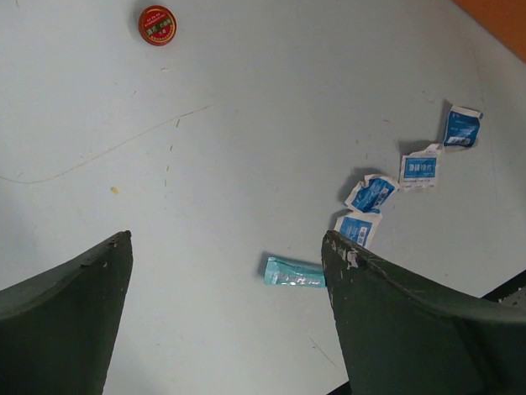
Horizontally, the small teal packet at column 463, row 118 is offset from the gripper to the right.
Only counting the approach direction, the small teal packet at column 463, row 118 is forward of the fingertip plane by 207 mm.
